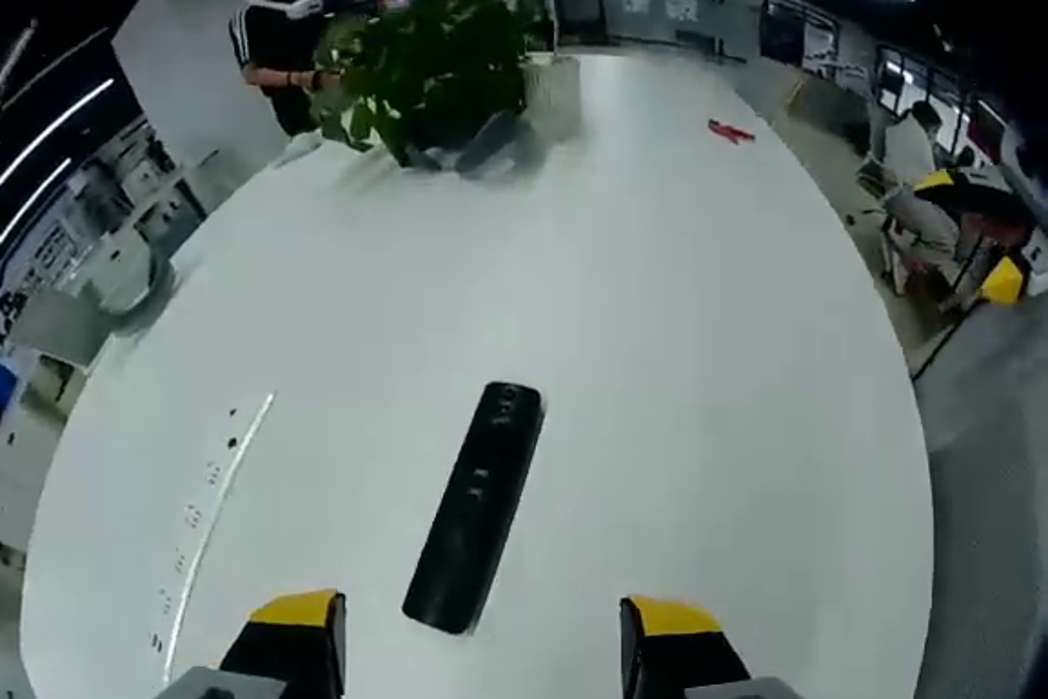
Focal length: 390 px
Suppose the black remote control and the potted plant were shifted, keeping their distances from the camera, so it looked straight through both. Which would be in front, the black remote control or the potted plant?
the black remote control
Would a camera move just long enough to touch the black remote control be too short to touch the potted plant?
yes
